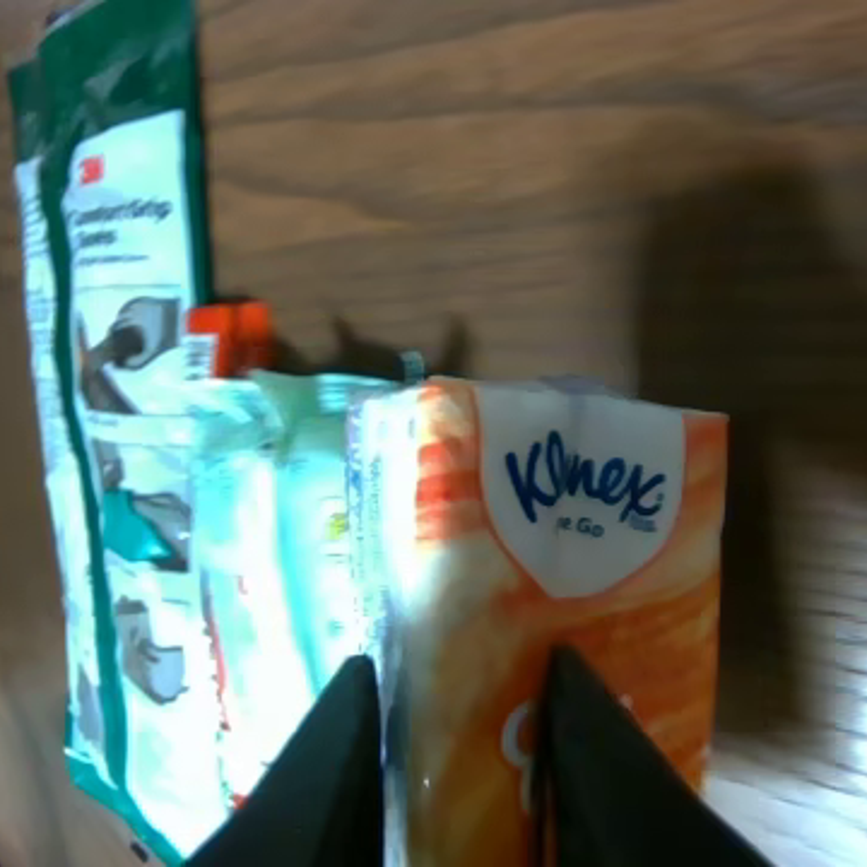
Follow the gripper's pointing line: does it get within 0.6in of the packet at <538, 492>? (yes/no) No
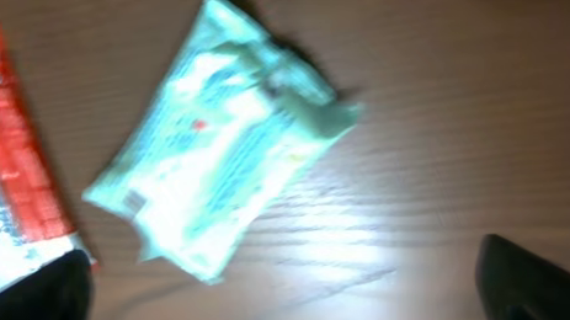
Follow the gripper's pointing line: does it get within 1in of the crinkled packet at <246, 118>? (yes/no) Yes
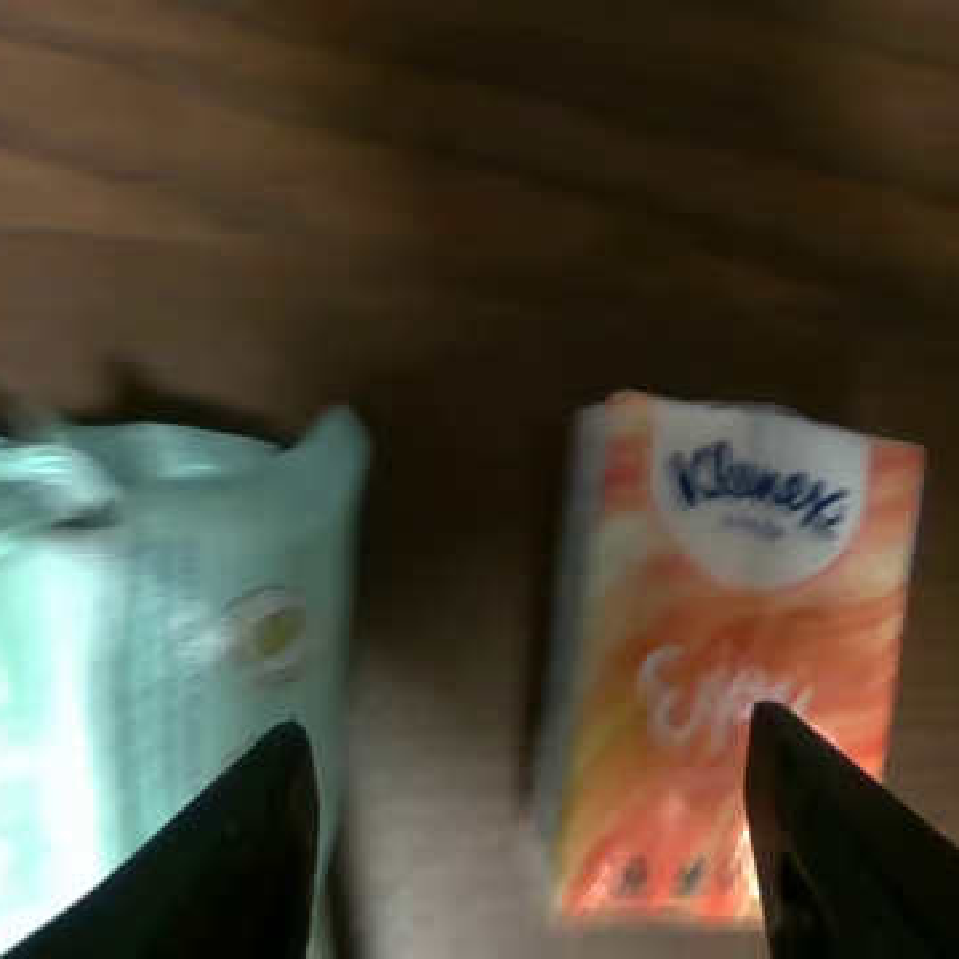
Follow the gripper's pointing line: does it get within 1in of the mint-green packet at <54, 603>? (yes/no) No
